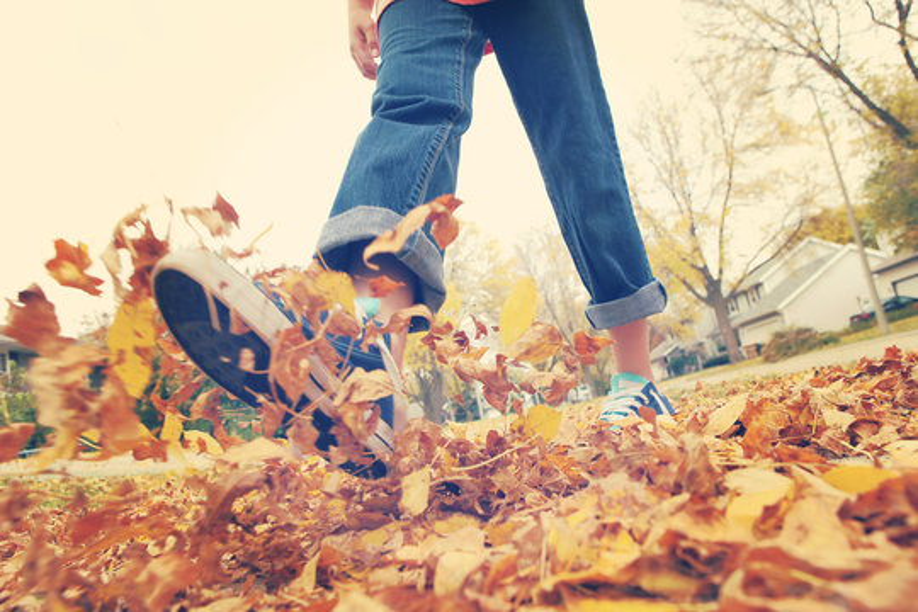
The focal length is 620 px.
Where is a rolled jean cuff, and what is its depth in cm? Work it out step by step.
Location: (407, 255)
Edge pixels: (330, 218), (444, 286)
Apparent span = sqrt((444 - 330)^2 + (286 - 218)^2) = 133 px
Real span: about 16.0 cm
Depth = focal length * real span / apparent span = 620 * 16.0 / 133 = 74.6 cm
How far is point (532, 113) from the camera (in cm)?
81.1
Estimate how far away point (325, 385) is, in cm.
69.6
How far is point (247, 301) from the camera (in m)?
0.692
